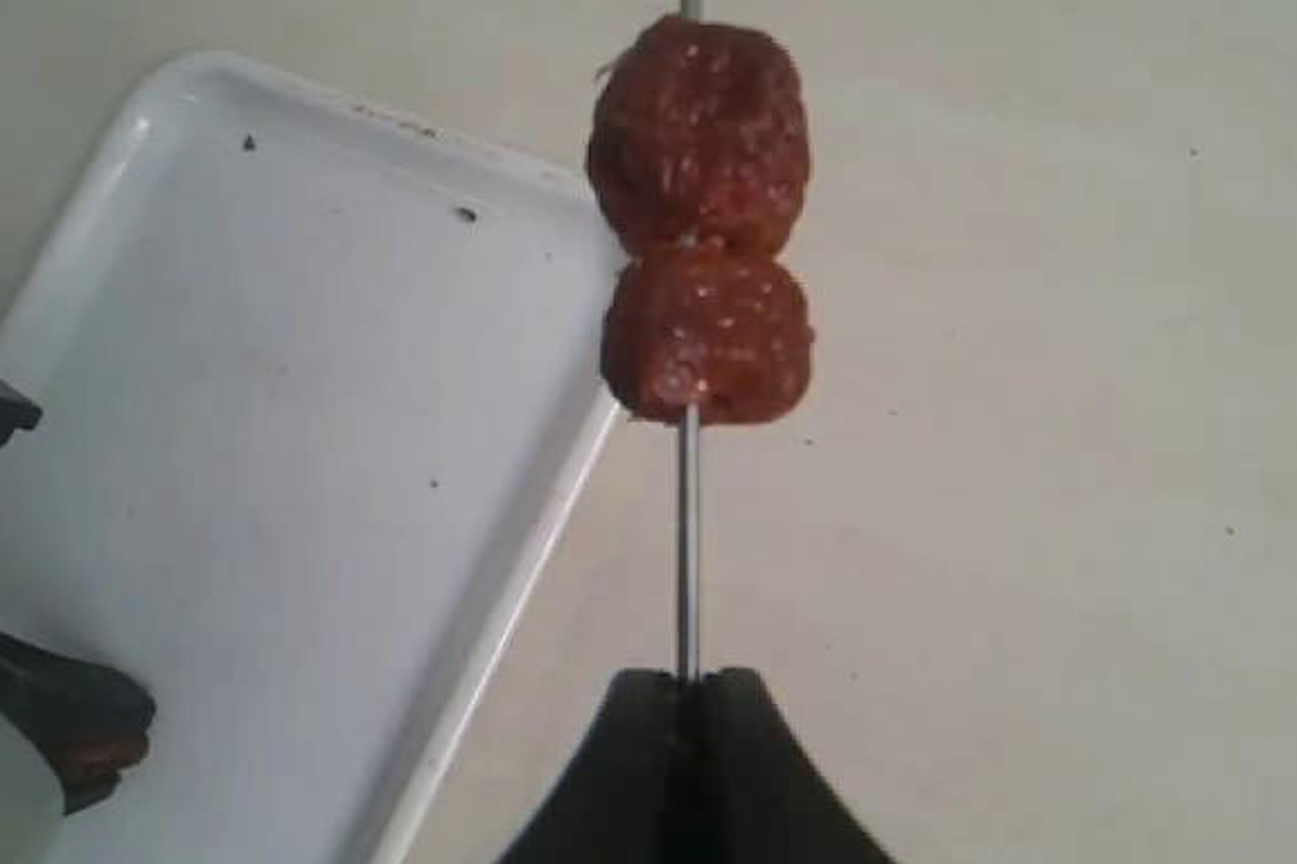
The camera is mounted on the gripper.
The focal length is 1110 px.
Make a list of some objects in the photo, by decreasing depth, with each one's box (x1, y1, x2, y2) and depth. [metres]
- brown meatball: [586, 16, 810, 255], 0.112 m
- brown meatball: [602, 244, 814, 424], 0.110 m

